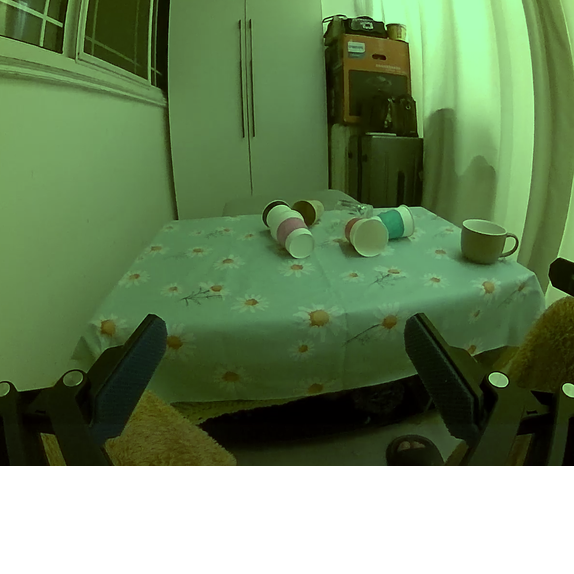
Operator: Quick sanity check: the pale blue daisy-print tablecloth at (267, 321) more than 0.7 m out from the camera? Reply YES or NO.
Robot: NO
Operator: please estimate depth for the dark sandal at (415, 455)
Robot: 0.452 m
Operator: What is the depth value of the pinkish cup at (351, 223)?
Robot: 0.598 m
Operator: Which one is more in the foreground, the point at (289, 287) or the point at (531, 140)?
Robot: the point at (289, 287)
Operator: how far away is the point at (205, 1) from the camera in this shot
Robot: 1.437 m
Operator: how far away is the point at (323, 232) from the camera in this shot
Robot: 0.704 m
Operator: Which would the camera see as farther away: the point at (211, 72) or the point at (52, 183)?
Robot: the point at (211, 72)
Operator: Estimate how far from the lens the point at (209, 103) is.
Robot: 1.682 m
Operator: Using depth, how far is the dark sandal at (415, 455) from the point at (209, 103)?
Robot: 1.929 m
